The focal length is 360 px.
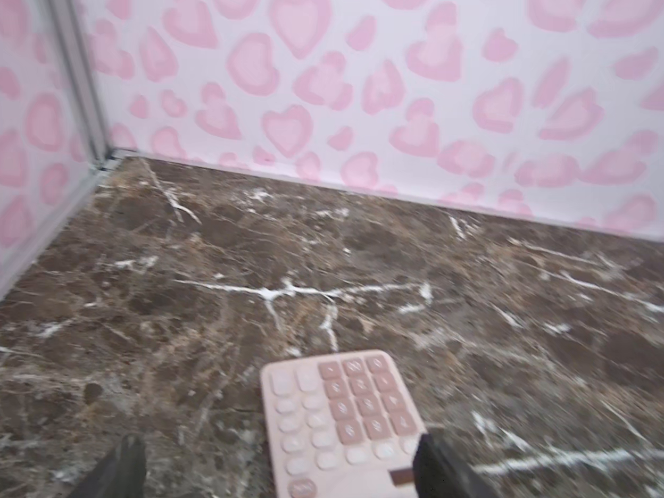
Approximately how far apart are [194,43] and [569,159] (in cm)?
50.7

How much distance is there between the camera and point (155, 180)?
1.523 ft

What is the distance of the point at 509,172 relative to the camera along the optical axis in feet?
1.760

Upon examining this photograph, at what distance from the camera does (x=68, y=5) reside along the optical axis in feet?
1.284

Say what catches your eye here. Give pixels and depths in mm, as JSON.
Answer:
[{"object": "pink calculator", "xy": [339, 429], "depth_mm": 268}]

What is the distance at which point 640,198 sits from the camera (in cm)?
55.4

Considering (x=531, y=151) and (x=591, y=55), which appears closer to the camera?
(x=591, y=55)

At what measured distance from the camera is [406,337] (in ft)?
1.198

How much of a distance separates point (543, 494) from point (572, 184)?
0.395m

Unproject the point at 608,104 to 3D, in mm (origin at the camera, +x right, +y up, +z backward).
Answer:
(320, 160, -479)

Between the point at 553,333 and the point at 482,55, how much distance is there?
0.298 m

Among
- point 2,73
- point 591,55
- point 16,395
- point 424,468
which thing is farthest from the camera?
point 591,55

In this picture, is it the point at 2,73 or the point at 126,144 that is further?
the point at 126,144

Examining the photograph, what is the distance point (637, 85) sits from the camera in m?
0.465

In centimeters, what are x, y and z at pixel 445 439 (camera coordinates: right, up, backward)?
(8.8, -14.3, -30.4)

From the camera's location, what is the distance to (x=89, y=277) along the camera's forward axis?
0.339 m

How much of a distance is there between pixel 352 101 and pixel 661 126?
0.366m

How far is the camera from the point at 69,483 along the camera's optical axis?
224mm
